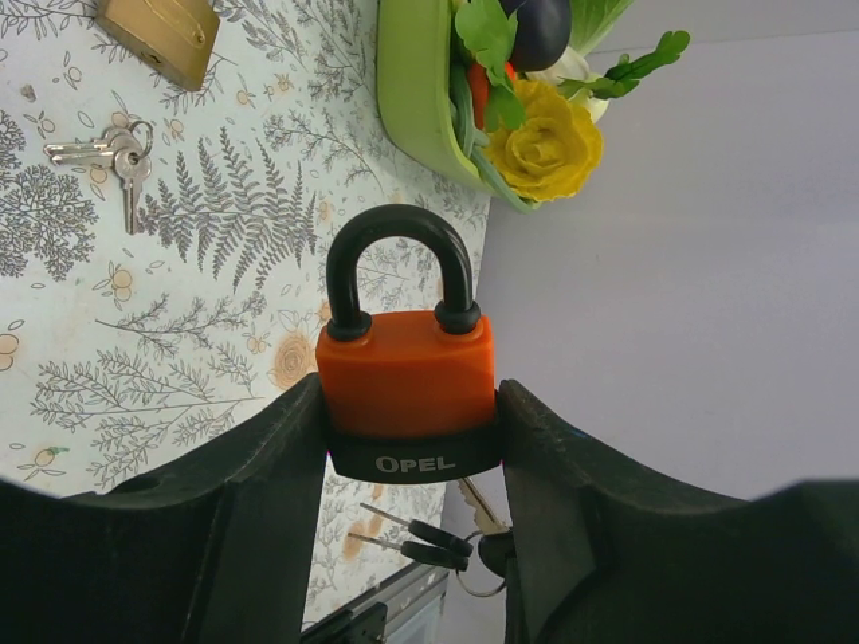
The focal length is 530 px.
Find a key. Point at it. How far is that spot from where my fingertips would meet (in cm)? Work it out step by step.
Where the fingertips would meet: pixel (414, 390), depth ≈ 14.9 cm
Key: pixel (132, 167), depth ≈ 26.6 cm
Forward = object depth - fingertip depth = 26.6 - 14.9 = 11.7 cm
Right of the fingertips ≈ -14.5 cm
Down from the fingertips ≈ -10.0 cm
Straight-line distance = √(forward² + right² + down²) = √(11.7² + (-14.5)² + (-10.0)²) = 21.1 cm
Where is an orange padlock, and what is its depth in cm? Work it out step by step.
Pixel: (407, 379)
Opposite edges: (317, 351), (491, 336)
Size in pixels = √((491 - 317)² + (351 - 336)²) = 175 px
True size ≈ 4.1 cm
Distance = focal length · true size / size in pixels = 530 · 4.1 / 175 = 12.4 cm
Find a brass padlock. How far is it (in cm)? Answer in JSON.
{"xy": [171, 34], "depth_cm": 26.5}
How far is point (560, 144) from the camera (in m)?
0.535
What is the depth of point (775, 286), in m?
0.620
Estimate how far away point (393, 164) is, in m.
0.504
